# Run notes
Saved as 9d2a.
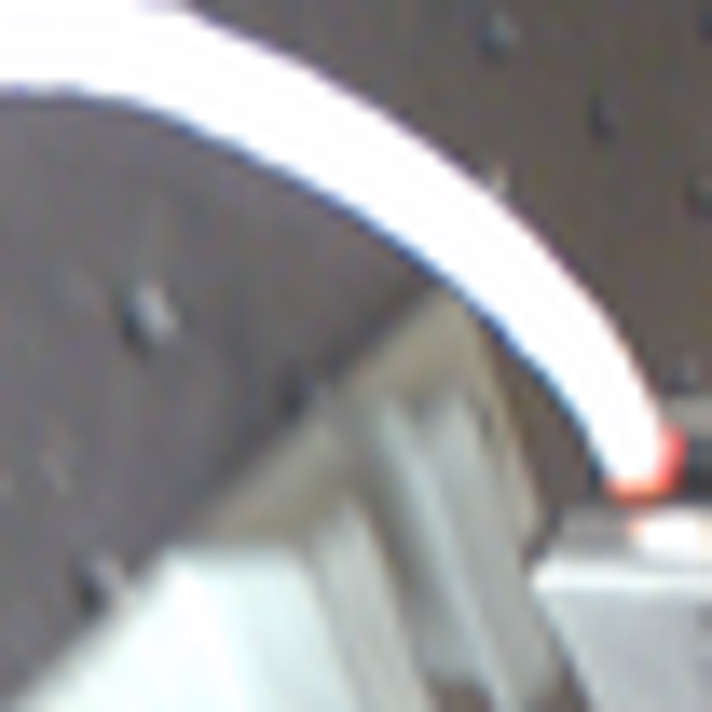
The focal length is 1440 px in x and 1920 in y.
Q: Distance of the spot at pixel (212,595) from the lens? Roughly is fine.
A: Around 17 cm.
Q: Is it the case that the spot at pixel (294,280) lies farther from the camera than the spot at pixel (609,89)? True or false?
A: false
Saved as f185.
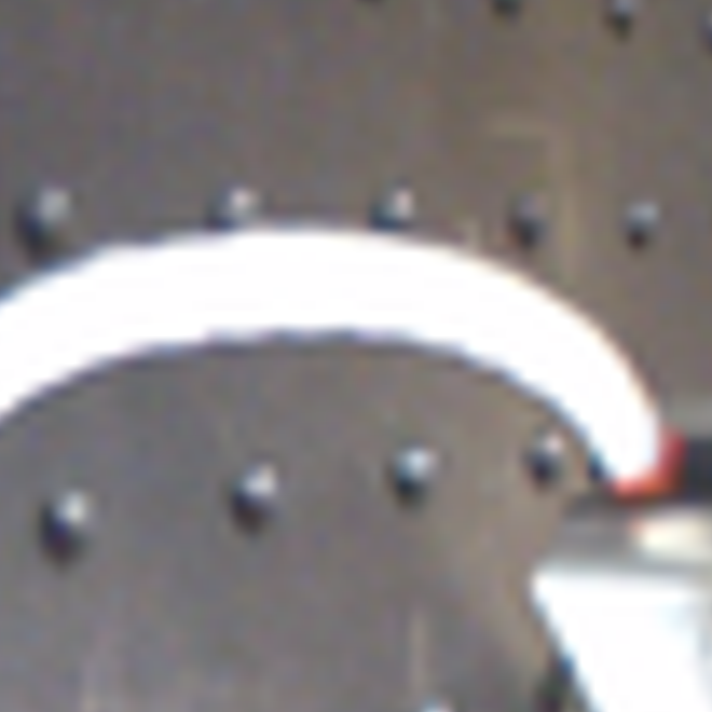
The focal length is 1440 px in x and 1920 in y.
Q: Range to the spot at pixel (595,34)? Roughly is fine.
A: The spot at pixel (595,34) sits about 21 cm away.
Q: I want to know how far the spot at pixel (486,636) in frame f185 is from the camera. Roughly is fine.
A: Its depth is about 19 cm.
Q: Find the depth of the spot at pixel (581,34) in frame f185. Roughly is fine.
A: The depth is 21 cm.
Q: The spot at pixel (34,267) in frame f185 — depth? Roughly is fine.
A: 15 cm from the camera.
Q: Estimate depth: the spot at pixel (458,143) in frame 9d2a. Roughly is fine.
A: 21 cm or so.
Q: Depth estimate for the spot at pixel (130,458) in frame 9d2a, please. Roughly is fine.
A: 17 cm, roughly.
